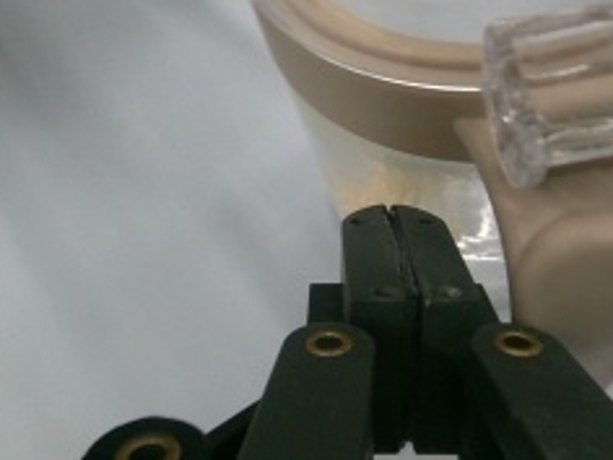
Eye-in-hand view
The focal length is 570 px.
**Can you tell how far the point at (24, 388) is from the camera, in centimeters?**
~17cm.

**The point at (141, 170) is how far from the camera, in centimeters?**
~20cm.

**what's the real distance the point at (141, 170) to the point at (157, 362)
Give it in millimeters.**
~68mm.

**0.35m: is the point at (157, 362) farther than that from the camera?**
No.

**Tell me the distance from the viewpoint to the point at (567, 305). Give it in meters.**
~0.08m.

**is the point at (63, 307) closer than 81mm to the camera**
No.

